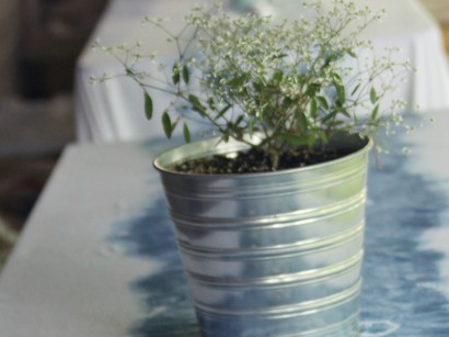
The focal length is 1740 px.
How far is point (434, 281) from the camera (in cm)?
171.3
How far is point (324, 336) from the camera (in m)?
1.579
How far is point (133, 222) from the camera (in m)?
1.980
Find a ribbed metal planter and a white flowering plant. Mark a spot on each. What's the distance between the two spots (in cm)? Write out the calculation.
Ribbed metal planter: at (271, 251), depth ≈ 153.2 cm
White flowering plant: at (269, 78), depth ≈ 155.9 cm
Difference in the image plane ≈ 15.6 cm
Depth difference = 155.9 - 153.2 = 2.7 cm
Distance = √(difference in the image plane² + depth difference²) = √(15.6² + 2.7²) = 15.8 cm
